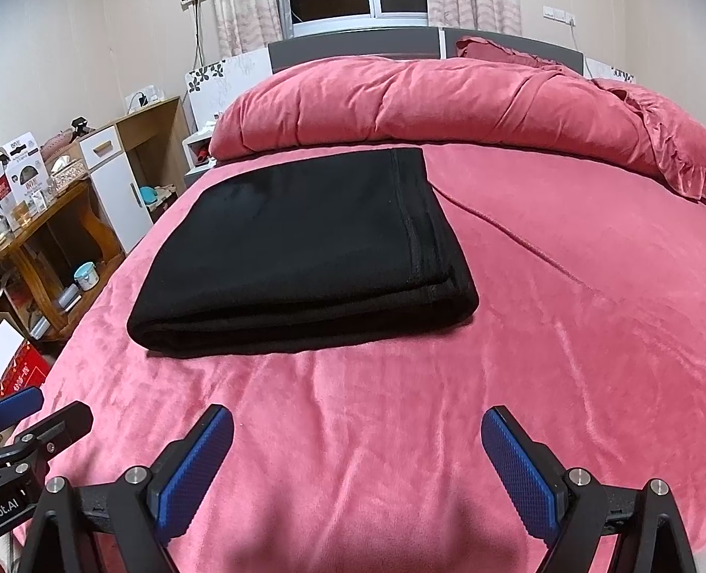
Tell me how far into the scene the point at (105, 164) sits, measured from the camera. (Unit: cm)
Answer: Roughly 113.1 centimetres
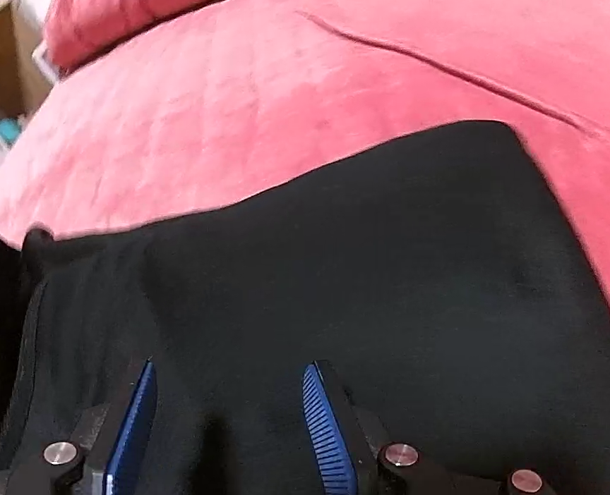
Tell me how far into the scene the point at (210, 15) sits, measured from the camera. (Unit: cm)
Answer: Roughly 55.6 centimetres
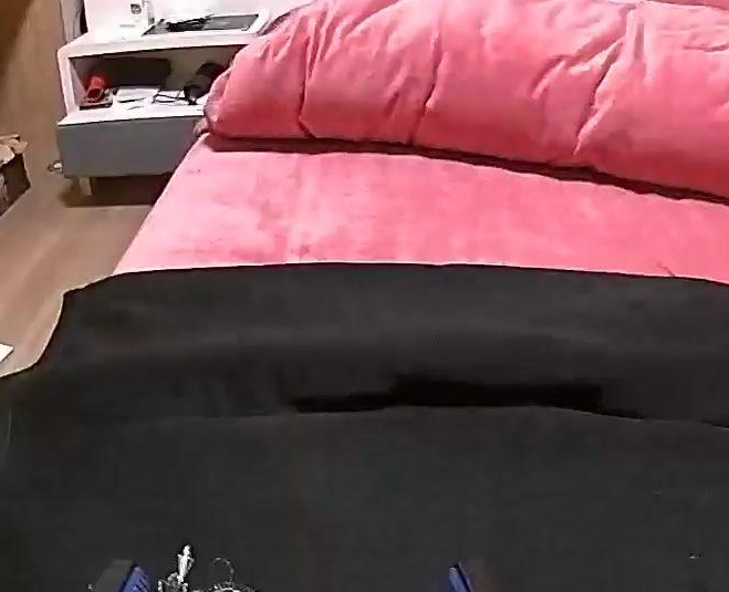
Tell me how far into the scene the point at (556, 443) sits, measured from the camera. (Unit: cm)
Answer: Roughly 38.5 centimetres
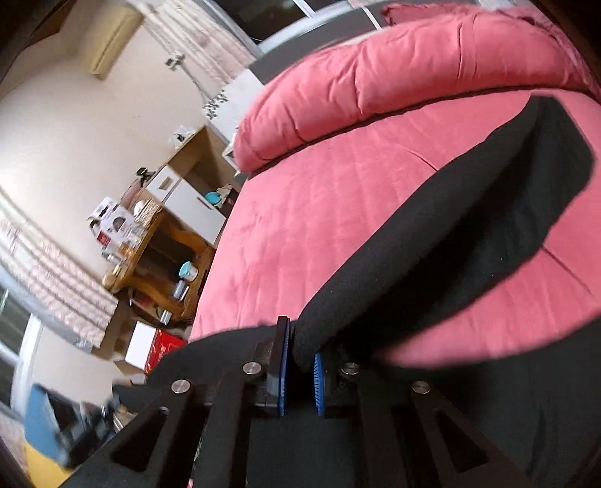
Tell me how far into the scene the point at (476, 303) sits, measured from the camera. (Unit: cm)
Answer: Roughly 16.7 centimetres
